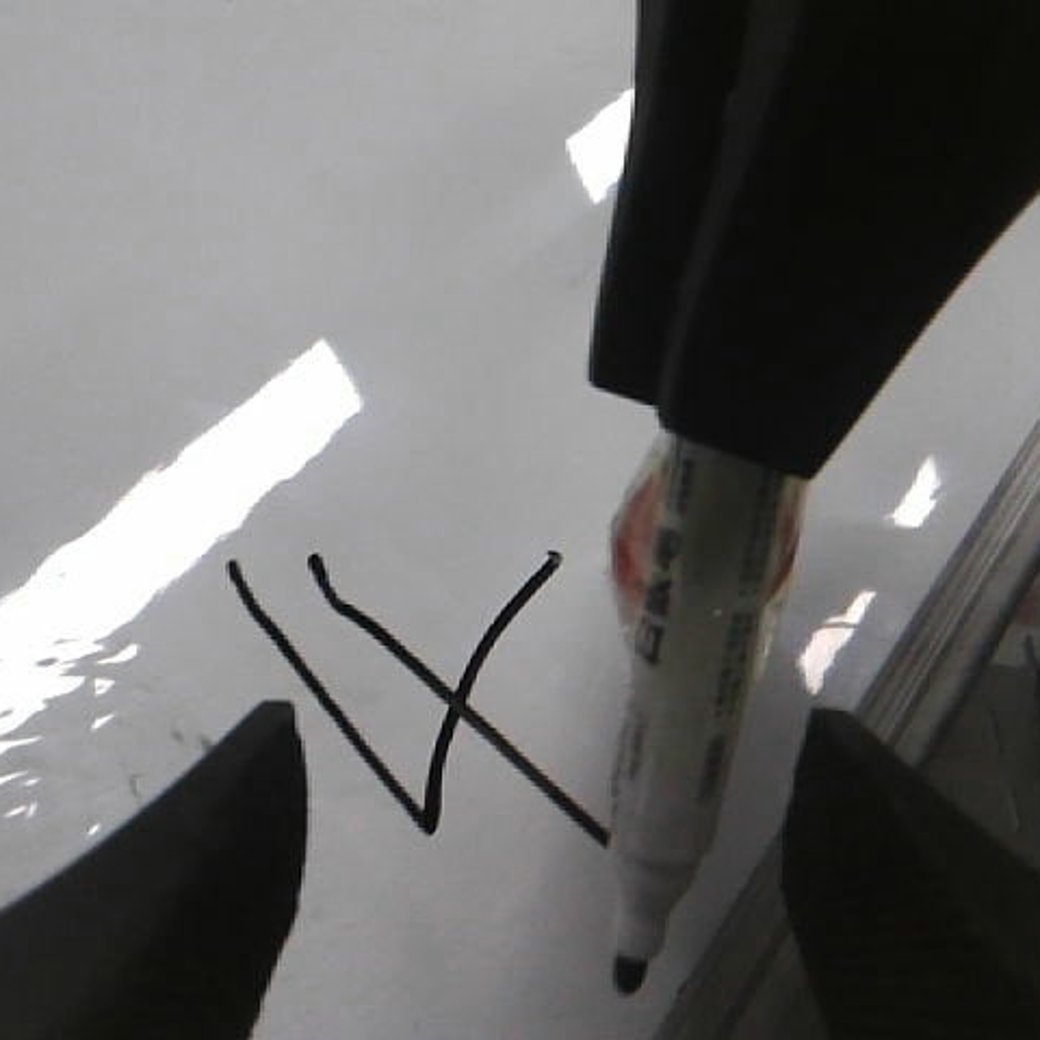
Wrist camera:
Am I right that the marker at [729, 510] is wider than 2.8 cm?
No.
